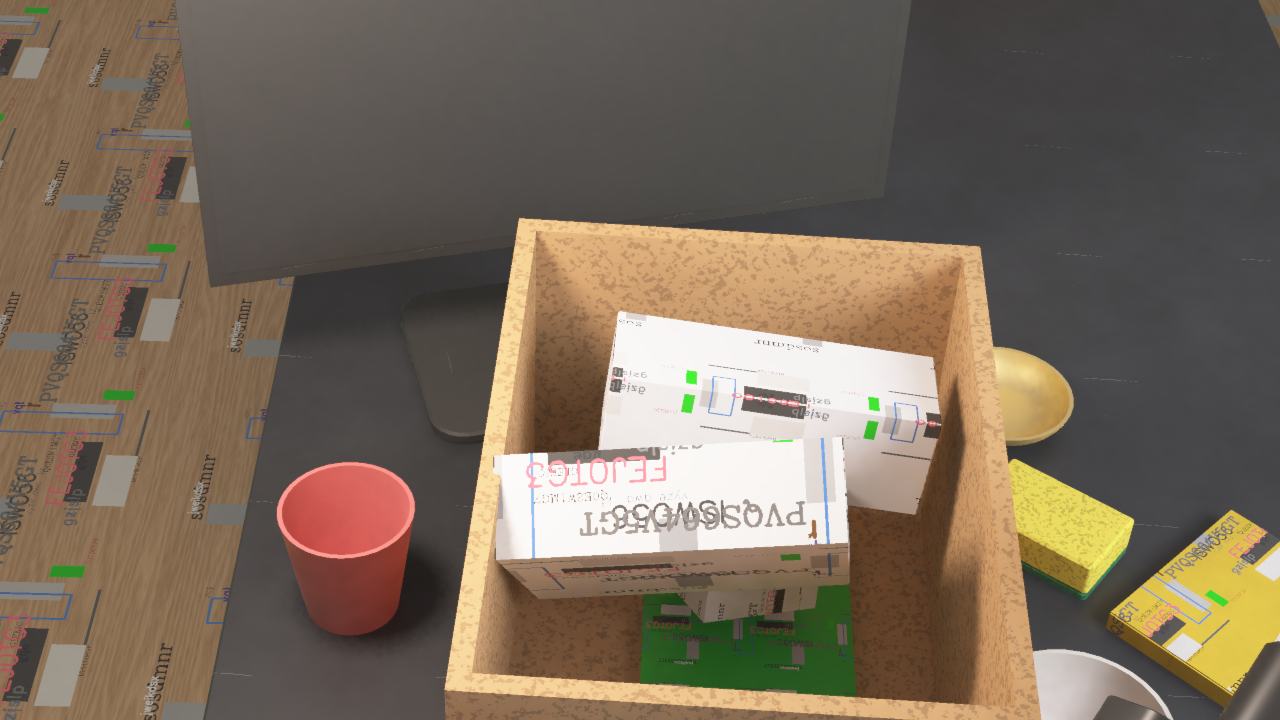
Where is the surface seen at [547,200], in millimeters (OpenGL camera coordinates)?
(-66, 114, -1468)

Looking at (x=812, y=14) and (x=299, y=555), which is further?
(x=812, y=14)

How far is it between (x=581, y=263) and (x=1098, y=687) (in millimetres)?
427

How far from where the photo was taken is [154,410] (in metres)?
2.514

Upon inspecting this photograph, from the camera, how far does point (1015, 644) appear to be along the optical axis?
1065mm

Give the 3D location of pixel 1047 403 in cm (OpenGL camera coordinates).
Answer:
(30.6, -3.3, -153.5)

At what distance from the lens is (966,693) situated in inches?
46.99

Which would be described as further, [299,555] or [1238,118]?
[1238,118]

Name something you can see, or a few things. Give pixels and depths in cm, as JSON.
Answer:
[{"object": "monitor", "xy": [517, 135], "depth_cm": 142.4}, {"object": "box", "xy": [675, 518], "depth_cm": 113.1}]

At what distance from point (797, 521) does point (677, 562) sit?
82 millimetres

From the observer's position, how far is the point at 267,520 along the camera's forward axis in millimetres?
1421

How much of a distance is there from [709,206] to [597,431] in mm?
199

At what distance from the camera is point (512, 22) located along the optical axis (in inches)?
53.74

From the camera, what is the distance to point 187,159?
9.587 feet

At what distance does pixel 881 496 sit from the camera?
1.277 m

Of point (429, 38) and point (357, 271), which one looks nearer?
point (429, 38)

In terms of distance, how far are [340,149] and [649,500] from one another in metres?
0.398

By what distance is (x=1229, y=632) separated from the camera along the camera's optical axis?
1.356 m
